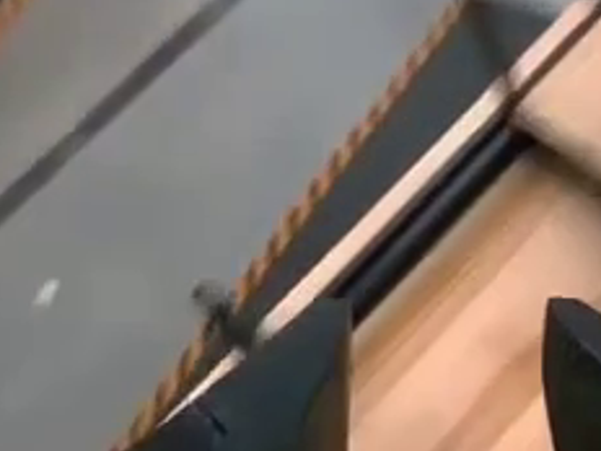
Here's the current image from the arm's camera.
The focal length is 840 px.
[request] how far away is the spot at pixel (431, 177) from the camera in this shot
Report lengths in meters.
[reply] The spot at pixel (431, 177) sits about 0.441 m away.
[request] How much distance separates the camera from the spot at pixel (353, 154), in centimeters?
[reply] I'd estimate 151.8 cm.
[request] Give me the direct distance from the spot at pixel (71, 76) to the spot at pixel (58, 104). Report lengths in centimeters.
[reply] About 7.9 cm, straight-line.
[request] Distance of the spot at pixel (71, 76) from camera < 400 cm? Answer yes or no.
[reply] Yes.
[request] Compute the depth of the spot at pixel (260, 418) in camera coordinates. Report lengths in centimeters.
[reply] Approximately 7.4 cm.
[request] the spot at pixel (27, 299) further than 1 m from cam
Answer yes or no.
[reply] Yes.
